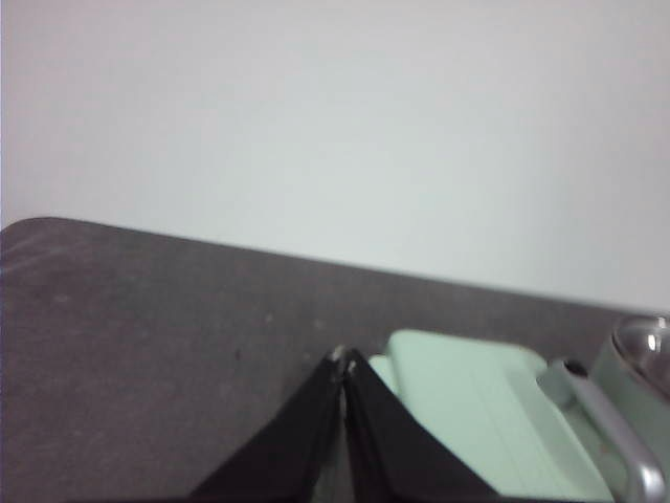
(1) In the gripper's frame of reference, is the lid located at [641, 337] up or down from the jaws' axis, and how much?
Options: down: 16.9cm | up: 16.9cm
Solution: down: 16.9cm
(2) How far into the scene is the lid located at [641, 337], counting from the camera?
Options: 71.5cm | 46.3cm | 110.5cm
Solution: 46.3cm
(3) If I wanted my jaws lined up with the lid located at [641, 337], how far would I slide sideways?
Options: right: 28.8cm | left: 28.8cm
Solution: right: 28.8cm
